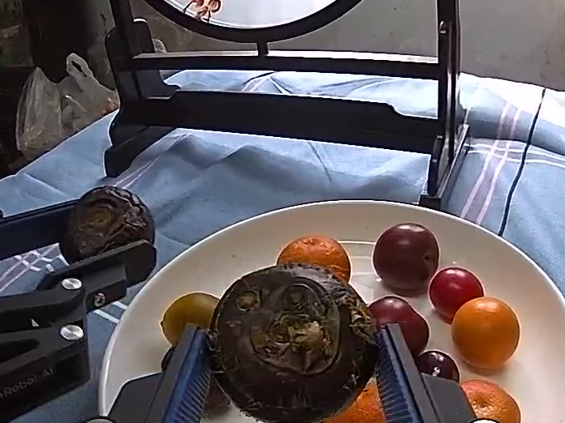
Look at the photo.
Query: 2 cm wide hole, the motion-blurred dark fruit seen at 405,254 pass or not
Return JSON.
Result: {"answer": false}
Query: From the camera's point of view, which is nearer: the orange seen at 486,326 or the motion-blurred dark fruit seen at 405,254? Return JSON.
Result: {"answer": "orange"}
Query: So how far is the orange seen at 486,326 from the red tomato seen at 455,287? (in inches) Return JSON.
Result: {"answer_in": 1.5}
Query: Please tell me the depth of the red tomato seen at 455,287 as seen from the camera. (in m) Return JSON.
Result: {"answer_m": 0.274}
